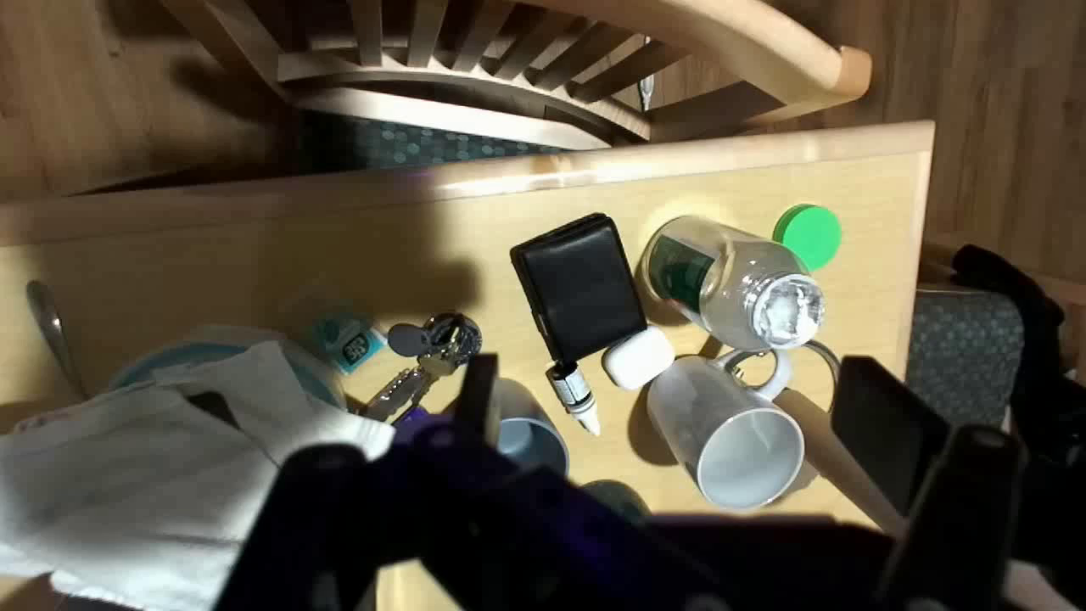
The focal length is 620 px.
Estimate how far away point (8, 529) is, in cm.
35.5
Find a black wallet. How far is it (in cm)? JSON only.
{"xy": [571, 264], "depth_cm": 49.9}
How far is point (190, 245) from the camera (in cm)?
45.3
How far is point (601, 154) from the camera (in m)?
0.51
